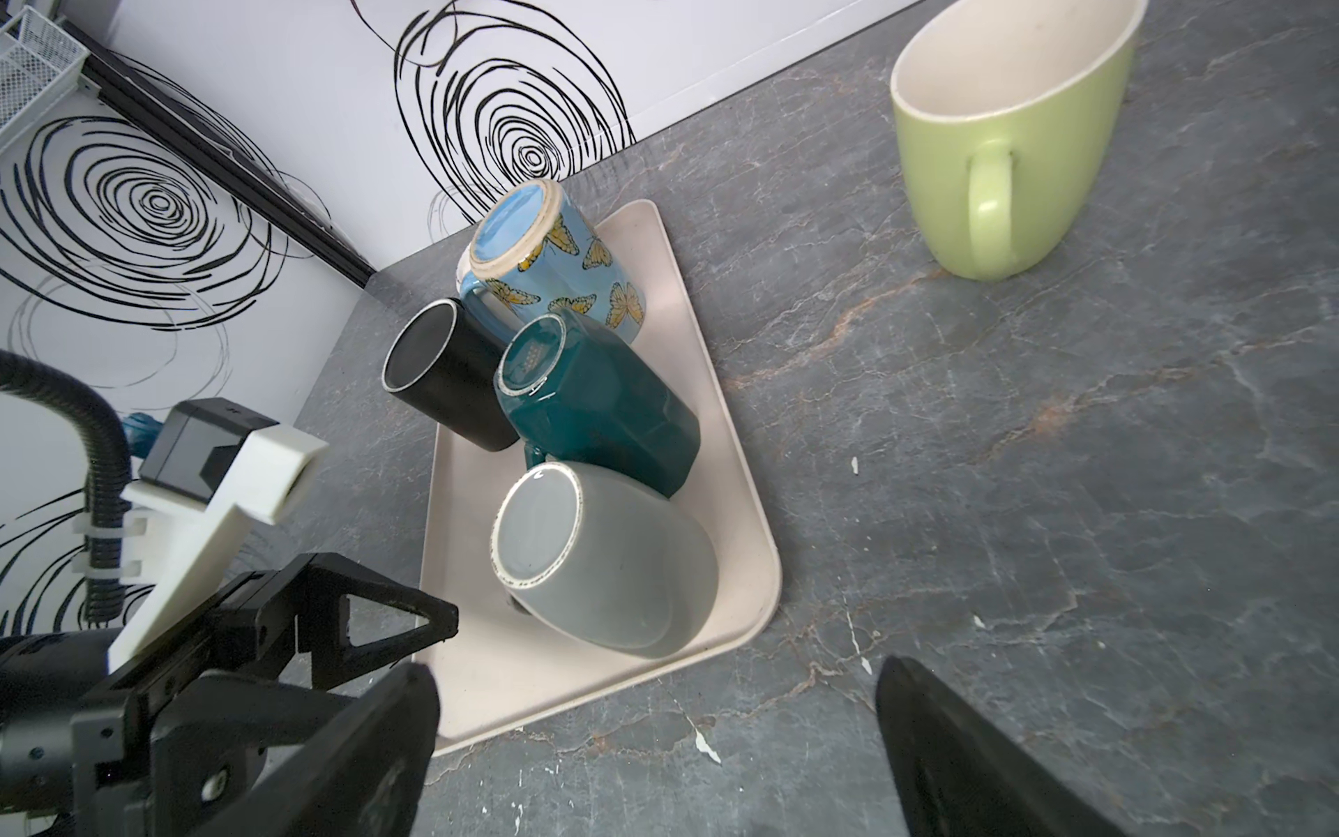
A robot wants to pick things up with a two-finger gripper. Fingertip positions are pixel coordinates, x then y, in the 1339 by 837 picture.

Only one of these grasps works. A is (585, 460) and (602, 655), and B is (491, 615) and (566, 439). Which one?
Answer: A

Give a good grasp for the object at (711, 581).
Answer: [[549, 656], [631, 455]]

